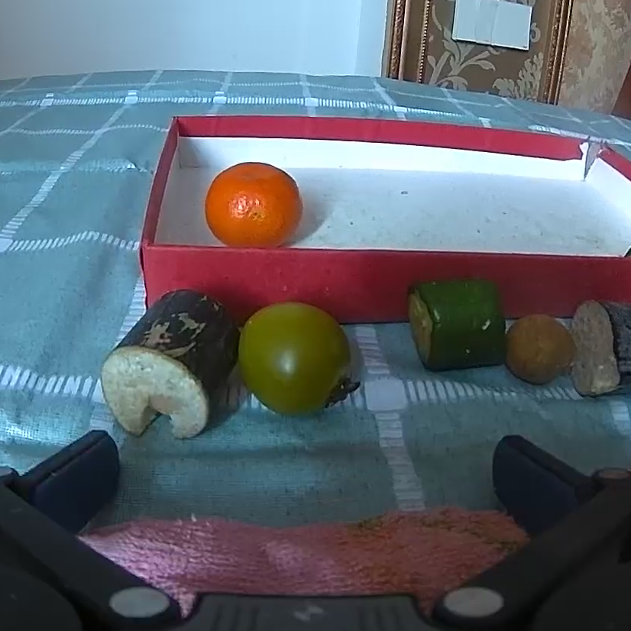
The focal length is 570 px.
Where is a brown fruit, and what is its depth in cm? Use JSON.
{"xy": [541, 347], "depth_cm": 18.8}
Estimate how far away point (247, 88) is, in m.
0.589
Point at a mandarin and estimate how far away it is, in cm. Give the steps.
Location: (254, 204)
Edges: (204, 205), (302, 205)
Span in the image = 302 − 204 = 98 px
Real span ≈ 4.4 cm
Distance = focal length × real span ÷ span in the image = 570 × 4.4 ÷ 98 = 25.6 cm
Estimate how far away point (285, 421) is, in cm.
17.4
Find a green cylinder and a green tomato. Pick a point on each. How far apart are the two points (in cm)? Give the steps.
Green cylinder: pixel (458, 324), depth ≈ 18.8 cm
Green tomato: pixel (294, 368), depth ≈ 16.3 cm
Difference in the image plane ≈ 5.6 cm
Depth difference = 18.8 − 16.3 = 2.5 cm
Total distance = √(difference in the image plane² + depth difference²) = √(5.6² + 2.5²) = 6.1 cm
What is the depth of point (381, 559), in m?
0.118
